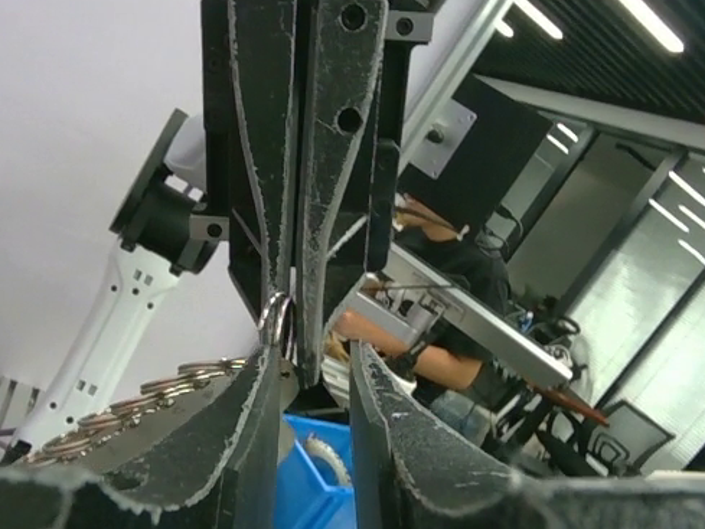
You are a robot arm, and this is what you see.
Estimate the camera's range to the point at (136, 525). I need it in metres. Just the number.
0.041
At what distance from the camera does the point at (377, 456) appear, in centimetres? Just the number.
8.6
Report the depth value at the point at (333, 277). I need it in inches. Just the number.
8.8
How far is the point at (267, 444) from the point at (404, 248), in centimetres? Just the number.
88.2
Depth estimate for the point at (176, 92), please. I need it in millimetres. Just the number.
727
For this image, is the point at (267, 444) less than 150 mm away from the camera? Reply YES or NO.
YES
